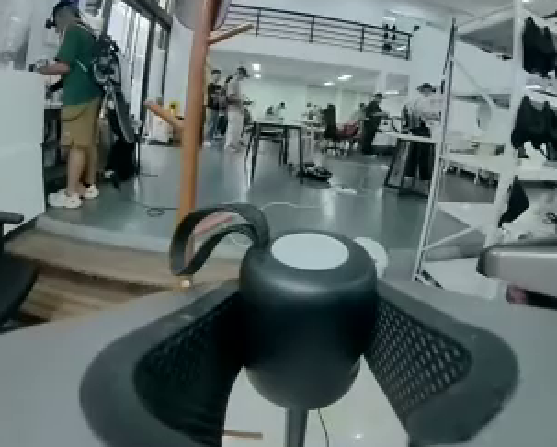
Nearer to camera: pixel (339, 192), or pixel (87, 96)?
Pixel (87, 96)
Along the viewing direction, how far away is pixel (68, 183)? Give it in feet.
~6.5 feet
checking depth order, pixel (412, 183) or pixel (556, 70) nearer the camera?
Pixel (556, 70)
